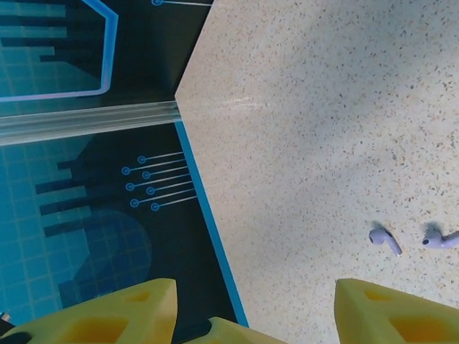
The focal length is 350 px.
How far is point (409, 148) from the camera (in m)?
0.297
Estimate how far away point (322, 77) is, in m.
0.370
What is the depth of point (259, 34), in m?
0.458
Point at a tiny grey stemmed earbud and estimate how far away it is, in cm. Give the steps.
Location: (379, 235)
Endpoints: (370, 231), (398, 246)
Apparent span = sqrt((398 - 370)^2 + (246 - 231)^2) = 32 px
Physical span: about 2.8 cm
Depth = focal length * physical span / apparent span = 350 * 2.8 / 32 = 30.6 cm
